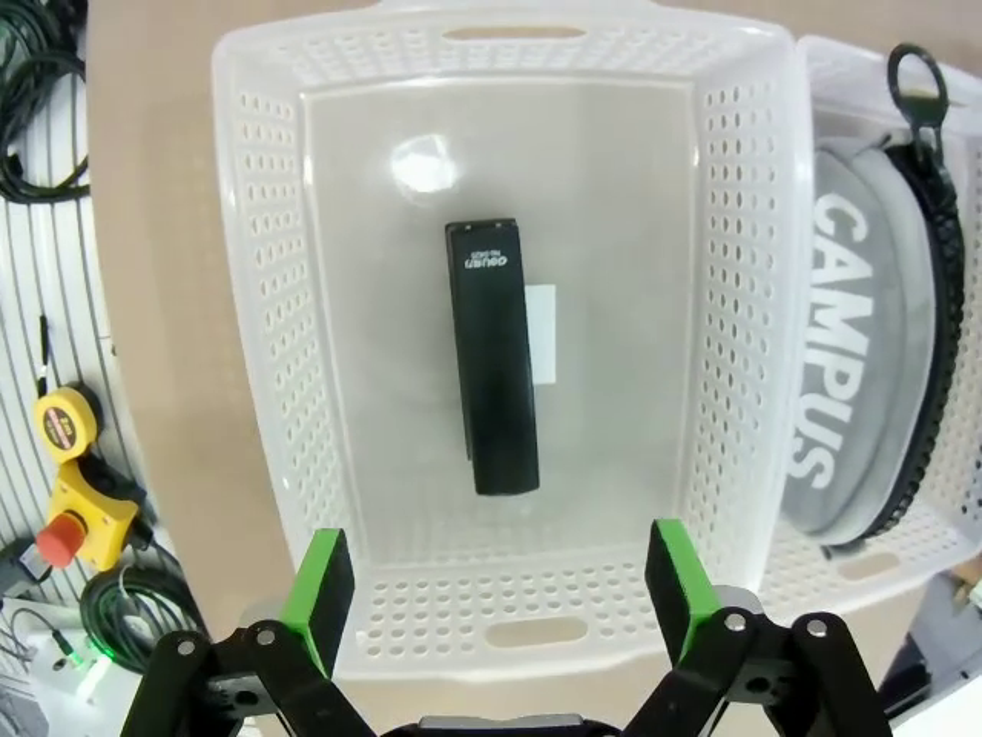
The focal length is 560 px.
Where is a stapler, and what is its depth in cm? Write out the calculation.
Position in the image: (491, 355)
Opposite edges: (481, 220), (505, 495)
Size in the image = sqrt((505 - 481)**2 + (495 - 220)**2) = 276 px
True size ~ 11.5 cm
Distance from the camera = focal length * true size / size in the image = 560 * 11.5 / 276 = 23.3 cm
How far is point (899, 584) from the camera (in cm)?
26.2
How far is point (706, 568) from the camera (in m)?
0.280
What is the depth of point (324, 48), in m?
0.175
